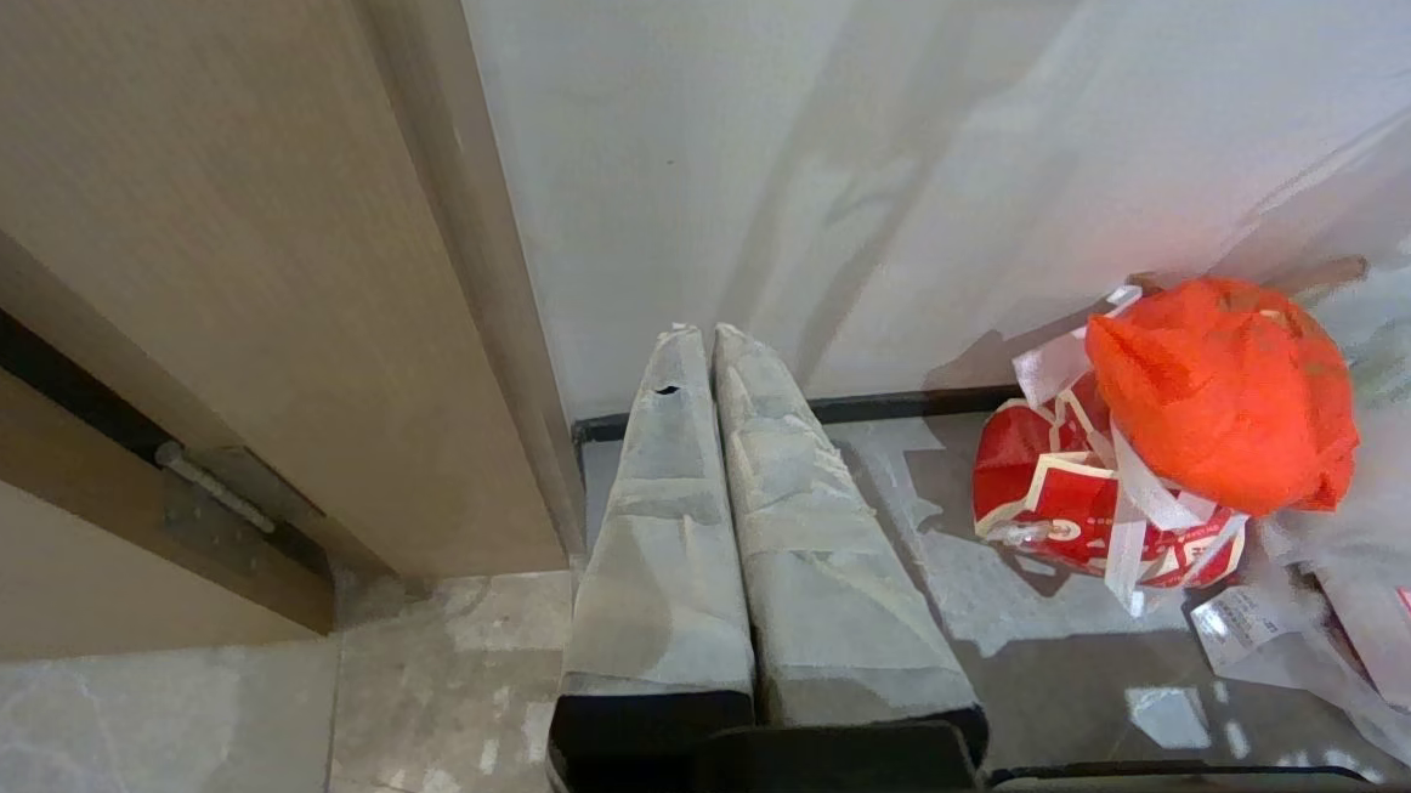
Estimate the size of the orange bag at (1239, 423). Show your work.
Physical size ≈ 19.4 cm
Edge pixels: (1186, 283), (1273, 510)
Size in pixels = sqrt((1273 - 1186)^2 + (510 - 283)^2) = 243 px
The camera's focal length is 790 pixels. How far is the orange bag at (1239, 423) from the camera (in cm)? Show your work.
Distance = focal length * physical size / size in pixels = 790 * 19.4 / 243 = 63.1 cm
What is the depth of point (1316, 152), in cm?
57.9
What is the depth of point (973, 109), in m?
0.518
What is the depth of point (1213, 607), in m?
0.799
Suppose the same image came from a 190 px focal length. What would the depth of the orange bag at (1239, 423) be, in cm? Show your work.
Distance = focal length * physical size / size in pixels = 190 * 19.4 / 243 = 15.2 cm
